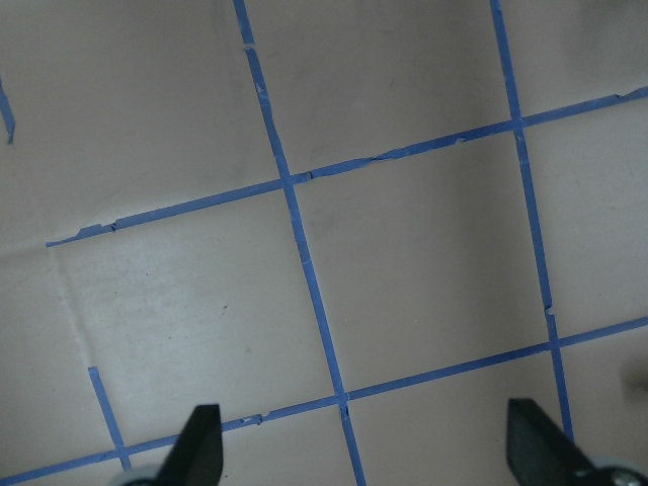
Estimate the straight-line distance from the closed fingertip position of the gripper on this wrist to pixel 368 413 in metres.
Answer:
0.38

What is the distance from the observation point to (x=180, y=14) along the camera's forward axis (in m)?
0.44

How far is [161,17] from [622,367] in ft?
1.98

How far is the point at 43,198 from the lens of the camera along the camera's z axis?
46.4cm

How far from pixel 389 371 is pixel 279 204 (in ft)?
0.71

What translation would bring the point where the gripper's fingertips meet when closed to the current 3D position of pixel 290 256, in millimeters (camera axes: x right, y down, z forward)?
(-52, -43, 324)

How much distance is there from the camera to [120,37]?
443 mm

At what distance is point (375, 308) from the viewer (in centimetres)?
49.7

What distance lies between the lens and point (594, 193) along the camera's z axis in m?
0.49

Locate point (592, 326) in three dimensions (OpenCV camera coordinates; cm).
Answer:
(28.7, 9.5, 51.0)

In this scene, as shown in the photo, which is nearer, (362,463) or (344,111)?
(344,111)

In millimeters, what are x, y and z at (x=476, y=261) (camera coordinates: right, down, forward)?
(154, 23, 493)

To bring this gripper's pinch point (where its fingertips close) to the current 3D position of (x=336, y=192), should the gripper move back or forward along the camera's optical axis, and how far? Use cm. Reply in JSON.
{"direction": "forward", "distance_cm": 31.6}

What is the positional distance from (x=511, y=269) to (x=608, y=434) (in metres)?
0.23

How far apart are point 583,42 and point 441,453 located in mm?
459

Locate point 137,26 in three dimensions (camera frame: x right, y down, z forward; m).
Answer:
(-0.183, -0.202, 0.442)

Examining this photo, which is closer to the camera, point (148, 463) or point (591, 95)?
point (591, 95)

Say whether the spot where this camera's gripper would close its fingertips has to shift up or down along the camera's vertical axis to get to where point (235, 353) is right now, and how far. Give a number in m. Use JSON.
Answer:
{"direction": "down", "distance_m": 0.061}

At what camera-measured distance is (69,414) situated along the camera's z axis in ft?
1.65

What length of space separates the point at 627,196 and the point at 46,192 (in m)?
0.59

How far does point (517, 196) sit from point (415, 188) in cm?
10.7

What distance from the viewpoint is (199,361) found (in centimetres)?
49.9

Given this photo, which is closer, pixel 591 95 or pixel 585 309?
pixel 591 95

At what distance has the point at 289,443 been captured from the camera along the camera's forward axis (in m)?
0.52

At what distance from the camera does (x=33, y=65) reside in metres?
0.44
